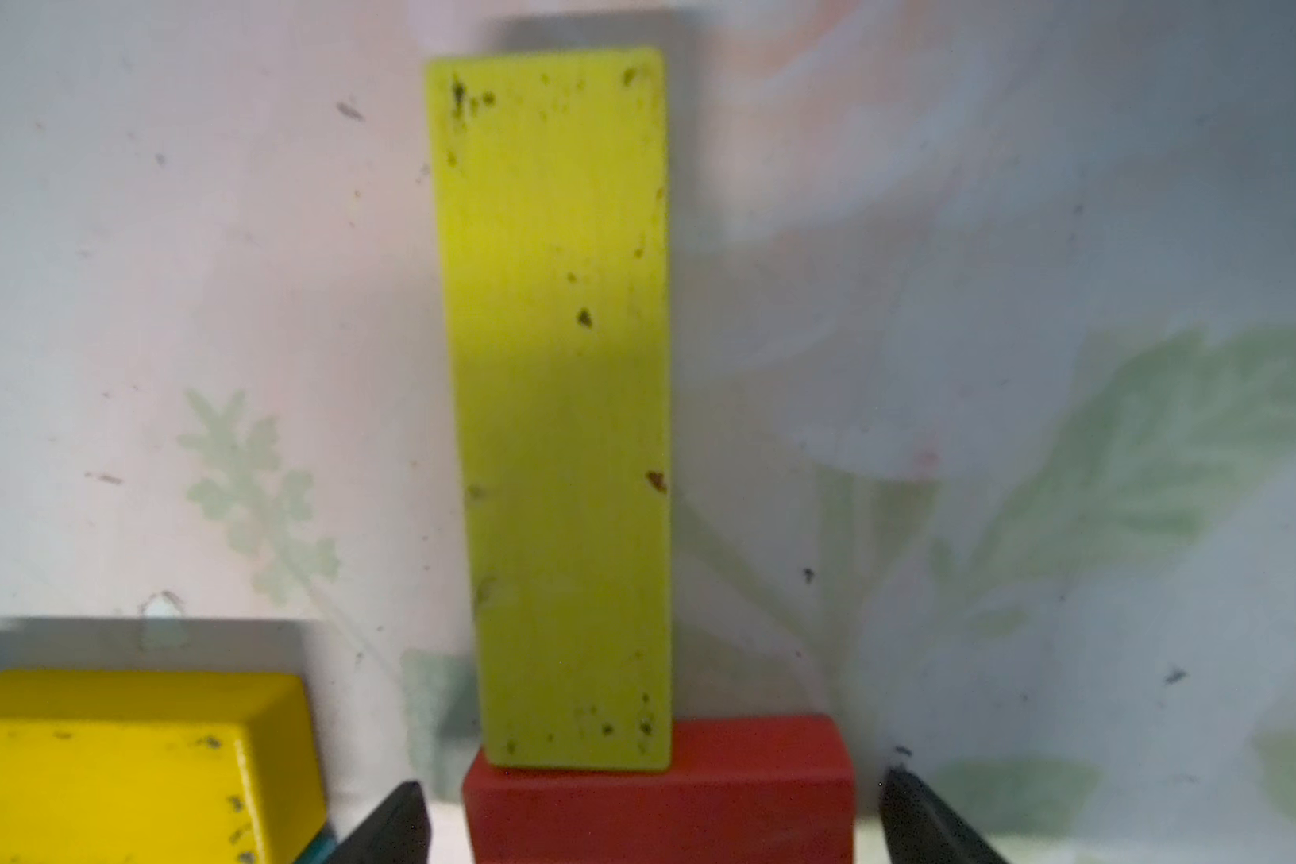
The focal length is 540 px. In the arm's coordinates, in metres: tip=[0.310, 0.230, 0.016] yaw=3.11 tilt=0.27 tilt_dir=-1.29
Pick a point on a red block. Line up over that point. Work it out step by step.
Red block: at (700, 851)
Going straight down, the gripper lands at: (638, 793)
Error right in the picture ≈ 0.010 m
Error up in the picture ≈ 0.000 m
Picture right, in the arm's axes = (cos(yaw), sin(yaw)) = (cos(3.11), sin(3.11)) = (-1.000, 0.032)
Picture up, in the arm's axes = (-sin(yaw), cos(yaw)) = (-0.032, -1.000)
Move = error right × picture right + error up × picture up = 0.010 × (-1.000, 0.032) + 0.000 × (-0.032, -1.000) = (-0.010, 0.000) m
New position = tip + move = (0.310, 0.230) + (-0.010, 0.000) = (0.300, 0.230) m
Length of the move = √((-0.010)² + 0.000²) = 0.010 m
Lined up already (within 0.02 m)? 0.010 < 0.02, so yes
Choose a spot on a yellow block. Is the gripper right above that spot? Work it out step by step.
Yellow block: at (546, 127)
Going straight down, the gripper lands at: (638, 793)
Error right in the picture ≈ -0.011 m
Error up in the picture ≈ 0.095 m
Picture right, in the arm's axes = (cos(yaw), sin(yaw)) = (cos(3.11), sin(3.11)) = (-1.000, 0.032)
Picture up, in the arm's axes = (-sin(yaw), cos(yaw)) = (-0.032, -1.000)
Move = error right × picture right + error up × picture up = -0.011 × (-1.000, 0.032) + 0.095 × (-0.032, -1.000) = (0.008, -0.095) m
New position = tip + move = (0.310, 0.230) + (0.008, -0.095) = (0.318, 0.135) m
Length of the move = √(0.008² + (-0.095)²) = 0.095 m
Lined up (within 0.02 m)? 0.095 ≥ 0.02, so no
